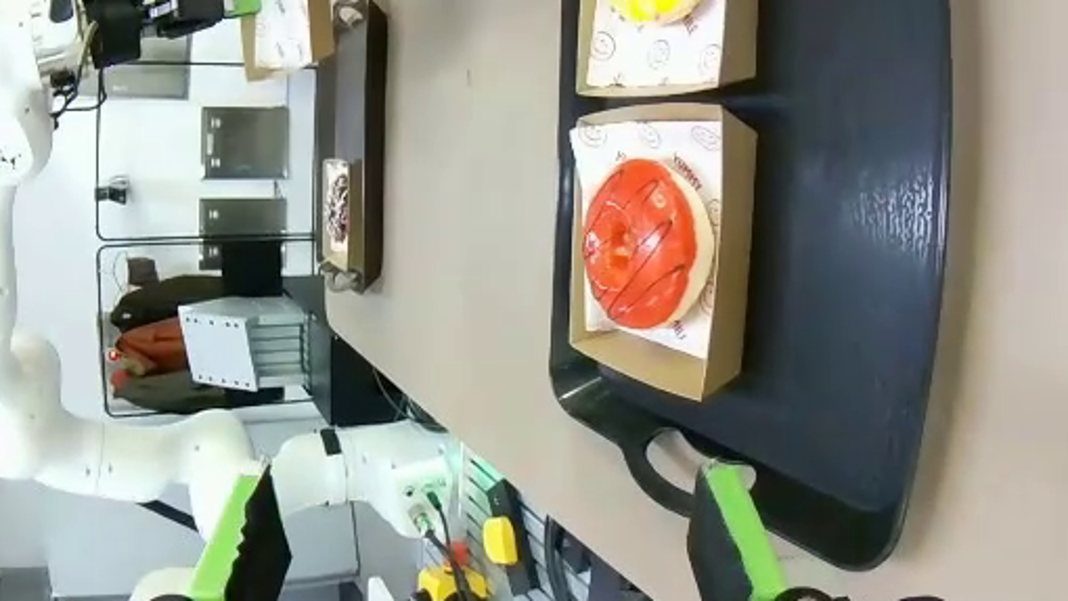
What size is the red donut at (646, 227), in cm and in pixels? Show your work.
Real size: about 9.1 cm
Opposite edges: (648, 160), (648, 327)
Apparent size = 327 - 160 = 167 px
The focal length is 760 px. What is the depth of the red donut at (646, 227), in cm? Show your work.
Distance from the camera = focal length * real size / apparent size = 760 * 9.1 / 167 = 41.4 cm
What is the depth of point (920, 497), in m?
0.28
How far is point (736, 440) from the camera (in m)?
0.38
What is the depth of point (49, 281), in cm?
394.3
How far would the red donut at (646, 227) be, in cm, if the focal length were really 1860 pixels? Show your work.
Distance from the camera = focal length * real size / apparent size = 1860 * 9.1 / 167 = 101.4 cm
